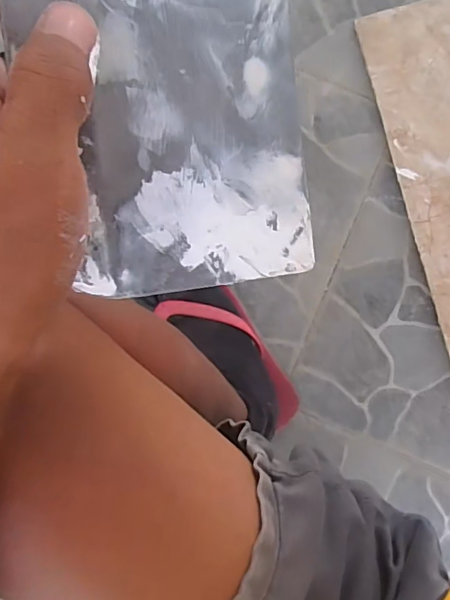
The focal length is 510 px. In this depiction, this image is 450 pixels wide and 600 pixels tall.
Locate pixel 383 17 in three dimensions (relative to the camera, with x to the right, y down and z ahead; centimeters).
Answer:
(19.7, -35.2, 59.0)

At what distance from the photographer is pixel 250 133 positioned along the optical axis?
180mm

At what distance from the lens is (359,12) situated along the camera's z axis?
1.951ft

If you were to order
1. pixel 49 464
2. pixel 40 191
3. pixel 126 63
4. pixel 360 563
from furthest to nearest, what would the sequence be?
1. pixel 360 563
2. pixel 49 464
3. pixel 126 63
4. pixel 40 191

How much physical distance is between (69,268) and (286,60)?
107 millimetres

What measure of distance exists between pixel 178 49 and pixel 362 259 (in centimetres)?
48.2

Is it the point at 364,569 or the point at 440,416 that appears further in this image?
the point at 440,416

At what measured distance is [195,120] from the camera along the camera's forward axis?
0.175m

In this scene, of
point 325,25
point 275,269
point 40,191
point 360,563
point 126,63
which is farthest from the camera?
point 325,25

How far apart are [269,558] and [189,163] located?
20.6 centimetres

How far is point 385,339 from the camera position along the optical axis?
61.5cm

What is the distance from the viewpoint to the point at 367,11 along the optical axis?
59.3 centimetres

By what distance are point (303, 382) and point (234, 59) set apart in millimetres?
505

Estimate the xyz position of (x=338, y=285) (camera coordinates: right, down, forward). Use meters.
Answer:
(0.142, -0.019, 0.618)

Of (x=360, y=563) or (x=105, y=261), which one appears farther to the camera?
(x=360, y=563)

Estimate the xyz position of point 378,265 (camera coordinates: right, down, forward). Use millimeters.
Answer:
(191, -43, 612)

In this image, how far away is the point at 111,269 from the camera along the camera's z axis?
0.574ft

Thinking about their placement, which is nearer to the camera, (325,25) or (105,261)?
(105,261)

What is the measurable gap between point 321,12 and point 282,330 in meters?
0.402

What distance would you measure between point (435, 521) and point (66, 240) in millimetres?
638

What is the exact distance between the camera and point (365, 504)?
39.4 centimetres

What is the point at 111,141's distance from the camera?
170 millimetres

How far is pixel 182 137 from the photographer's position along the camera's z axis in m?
0.175
